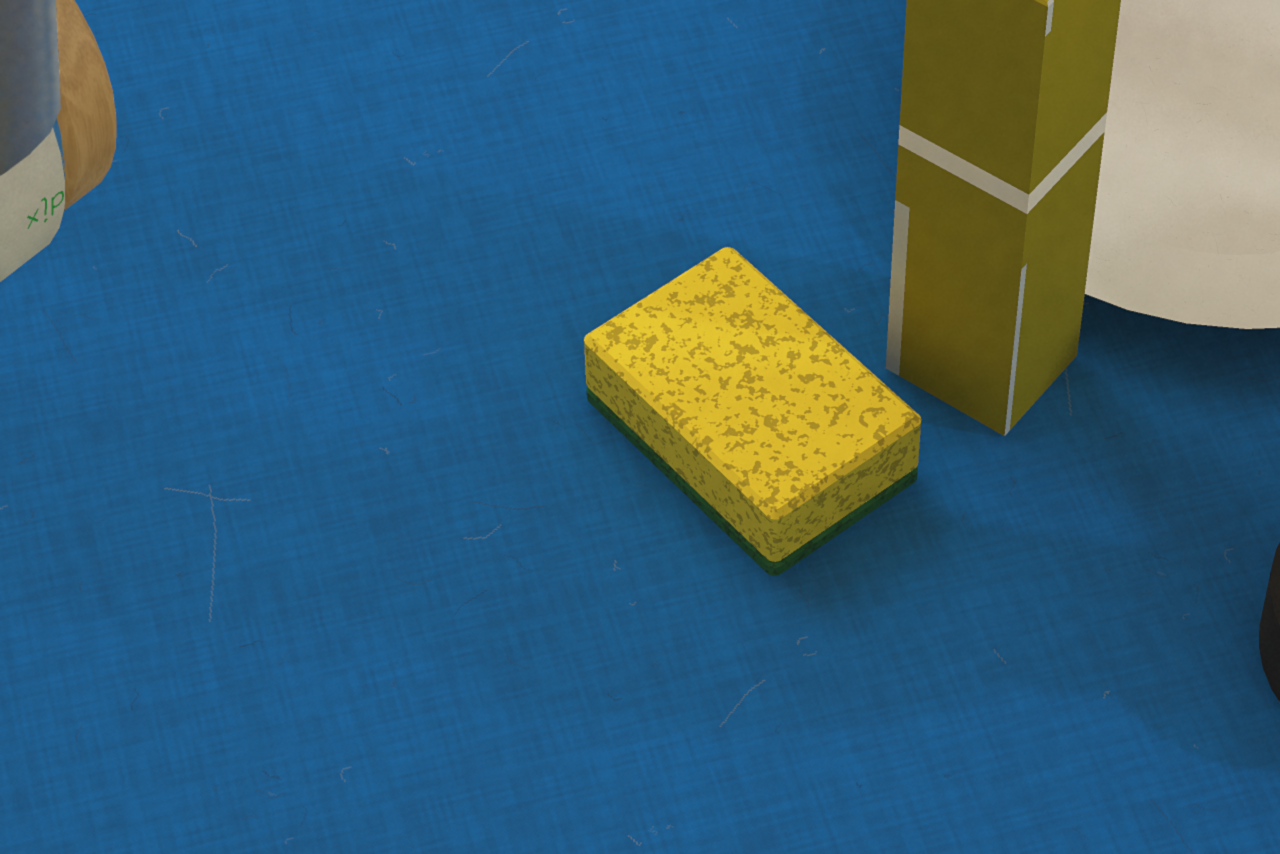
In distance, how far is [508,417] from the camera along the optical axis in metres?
1.060

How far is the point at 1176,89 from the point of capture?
113.2 centimetres

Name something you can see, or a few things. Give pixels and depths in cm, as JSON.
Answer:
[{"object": "sponge", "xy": [752, 410], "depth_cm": 102.1}]

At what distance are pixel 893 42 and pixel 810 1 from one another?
0.108ft

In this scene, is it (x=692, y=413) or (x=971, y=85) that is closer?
(x=971, y=85)

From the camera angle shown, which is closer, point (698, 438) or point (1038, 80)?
point (1038, 80)

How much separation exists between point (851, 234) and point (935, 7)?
171 mm

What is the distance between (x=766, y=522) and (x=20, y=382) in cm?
23.8

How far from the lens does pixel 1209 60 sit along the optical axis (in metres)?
1.140

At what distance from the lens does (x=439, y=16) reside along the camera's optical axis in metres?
1.165

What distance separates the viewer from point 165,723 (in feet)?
3.262

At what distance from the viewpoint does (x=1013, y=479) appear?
1.042 metres

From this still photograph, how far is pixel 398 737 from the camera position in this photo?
0.990 metres

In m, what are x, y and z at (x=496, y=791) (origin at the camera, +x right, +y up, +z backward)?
(-0.040, -0.101, -0.978)

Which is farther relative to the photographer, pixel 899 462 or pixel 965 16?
pixel 899 462

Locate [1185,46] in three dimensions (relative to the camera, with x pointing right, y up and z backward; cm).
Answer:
(17.7, 12.3, -114.4)

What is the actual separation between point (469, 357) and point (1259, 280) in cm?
24.1

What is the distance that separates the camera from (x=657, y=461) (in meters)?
1.043
